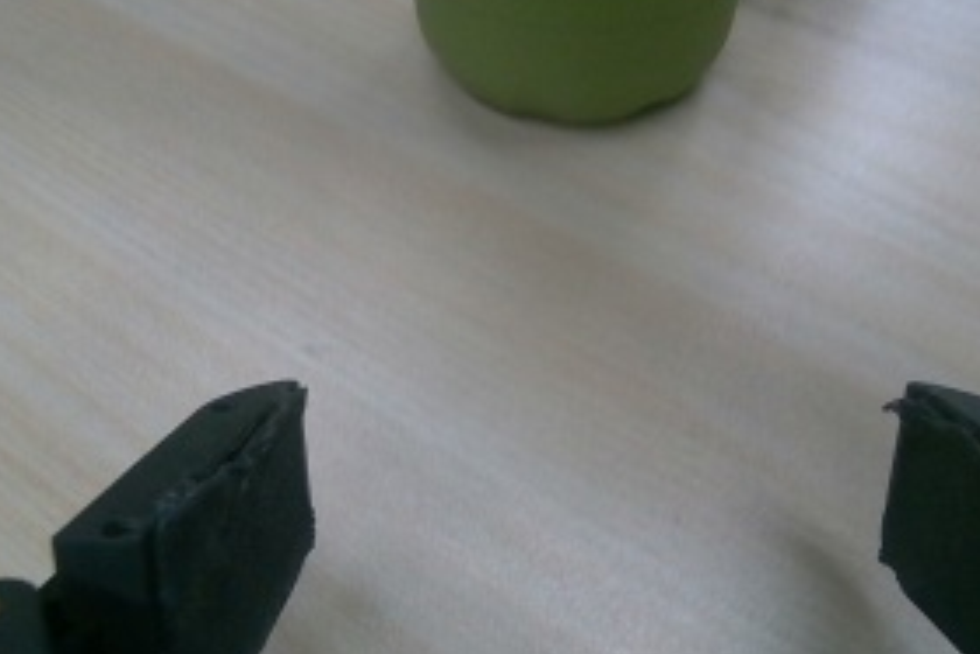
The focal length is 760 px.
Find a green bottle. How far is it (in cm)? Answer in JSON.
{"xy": [575, 33], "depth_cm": 14.1}
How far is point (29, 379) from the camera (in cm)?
12.9
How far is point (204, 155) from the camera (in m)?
0.16
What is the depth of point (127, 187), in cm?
15.3
